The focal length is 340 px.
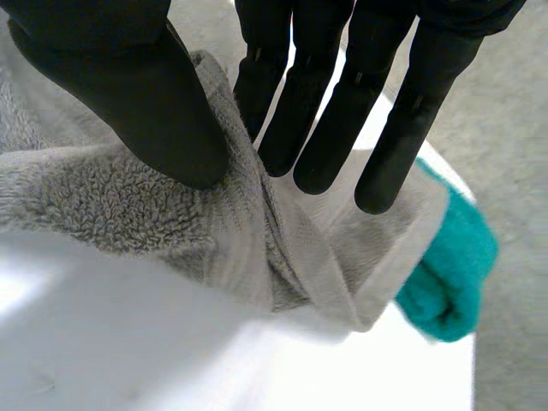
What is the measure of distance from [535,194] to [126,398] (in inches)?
27.42

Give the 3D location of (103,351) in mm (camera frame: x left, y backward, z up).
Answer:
(78, -156, -69)

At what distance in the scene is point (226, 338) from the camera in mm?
193

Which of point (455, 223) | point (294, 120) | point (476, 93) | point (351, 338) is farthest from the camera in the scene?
point (476, 93)

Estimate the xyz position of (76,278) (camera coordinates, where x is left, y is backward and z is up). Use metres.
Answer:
(0.094, -0.161, -0.037)

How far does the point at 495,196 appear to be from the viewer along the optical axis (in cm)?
62.2

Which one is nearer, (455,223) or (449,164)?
(455,223)

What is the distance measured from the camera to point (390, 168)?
0.410 ft

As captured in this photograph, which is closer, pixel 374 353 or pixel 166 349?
pixel 166 349

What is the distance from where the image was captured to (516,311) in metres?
0.70

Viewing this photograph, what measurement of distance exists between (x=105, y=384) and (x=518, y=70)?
2.185ft

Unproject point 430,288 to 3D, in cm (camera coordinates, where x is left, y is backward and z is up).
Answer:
(-13.2, -27.7, -7.1)

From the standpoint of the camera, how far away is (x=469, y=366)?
0.32 meters

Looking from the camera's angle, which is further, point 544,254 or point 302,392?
point 544,254

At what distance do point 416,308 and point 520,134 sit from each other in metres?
0.45

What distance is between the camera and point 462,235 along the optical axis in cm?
31.2

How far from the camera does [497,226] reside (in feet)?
2.11

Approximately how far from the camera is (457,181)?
615 mm

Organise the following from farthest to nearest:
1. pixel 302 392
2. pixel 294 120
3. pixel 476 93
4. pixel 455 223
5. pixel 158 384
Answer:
pixel 476 93 > pixel 455 223 > pixel 302 392 > pixel 158 384 > pixel 294 120

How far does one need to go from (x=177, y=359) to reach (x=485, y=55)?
0.63 m

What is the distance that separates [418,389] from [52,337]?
0.832ft

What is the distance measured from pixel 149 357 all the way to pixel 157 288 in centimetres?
3.6

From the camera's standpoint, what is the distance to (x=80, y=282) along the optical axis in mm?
161
